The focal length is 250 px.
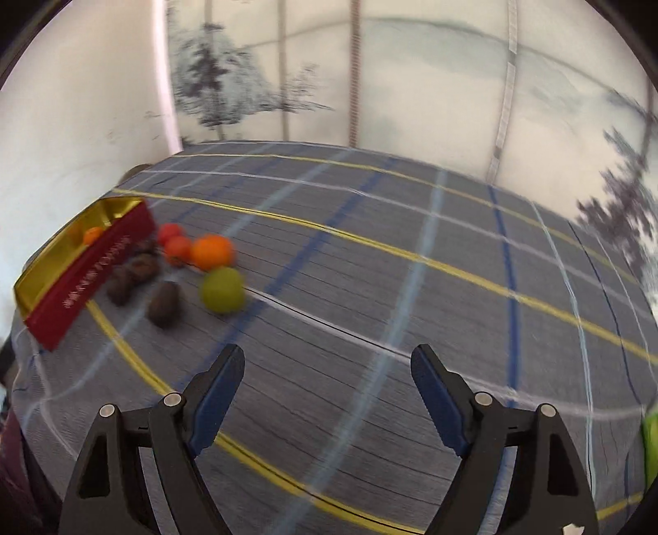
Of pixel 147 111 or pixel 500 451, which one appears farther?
pixel 147 111

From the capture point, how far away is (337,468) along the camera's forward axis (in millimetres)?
113

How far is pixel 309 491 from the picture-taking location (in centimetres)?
10.2

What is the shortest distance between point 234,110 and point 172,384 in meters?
1.477

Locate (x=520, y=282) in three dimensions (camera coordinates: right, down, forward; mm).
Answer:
(208, 3, 216)

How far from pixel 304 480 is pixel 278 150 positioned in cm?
58.4

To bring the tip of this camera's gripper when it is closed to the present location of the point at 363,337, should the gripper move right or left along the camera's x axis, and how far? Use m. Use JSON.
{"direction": "right", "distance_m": 0.025}

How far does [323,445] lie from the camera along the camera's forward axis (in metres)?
0.123

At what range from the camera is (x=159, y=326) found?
16.8cm

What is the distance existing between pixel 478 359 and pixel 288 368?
13.9cm

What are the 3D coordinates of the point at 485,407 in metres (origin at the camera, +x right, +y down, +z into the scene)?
(0.051, 0.041, 0.062)

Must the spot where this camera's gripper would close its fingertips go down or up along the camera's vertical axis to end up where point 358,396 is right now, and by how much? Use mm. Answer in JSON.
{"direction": "down", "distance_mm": 36}

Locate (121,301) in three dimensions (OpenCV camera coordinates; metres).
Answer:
(-0.200, 0.021, 0.186)

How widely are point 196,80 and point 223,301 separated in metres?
1.680

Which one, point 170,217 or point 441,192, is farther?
point 441,192

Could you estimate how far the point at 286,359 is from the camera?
0.165m

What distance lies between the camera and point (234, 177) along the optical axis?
1.322ft

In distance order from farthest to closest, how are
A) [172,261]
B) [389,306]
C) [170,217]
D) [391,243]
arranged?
[170,217], [391,243], [172,261], [389,306]

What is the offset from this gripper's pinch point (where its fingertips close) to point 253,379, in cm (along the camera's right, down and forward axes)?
(-5.0, 2.9, 2.3)

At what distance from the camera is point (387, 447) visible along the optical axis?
121mm

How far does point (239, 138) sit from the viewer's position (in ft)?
4.088

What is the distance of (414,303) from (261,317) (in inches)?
4.86

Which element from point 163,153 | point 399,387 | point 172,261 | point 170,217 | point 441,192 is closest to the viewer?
point 399,387

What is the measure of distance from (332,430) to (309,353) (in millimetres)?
56

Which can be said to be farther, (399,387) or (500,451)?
(399,387)

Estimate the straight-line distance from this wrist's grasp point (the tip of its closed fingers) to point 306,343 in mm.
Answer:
49

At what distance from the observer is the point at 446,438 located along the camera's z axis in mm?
65
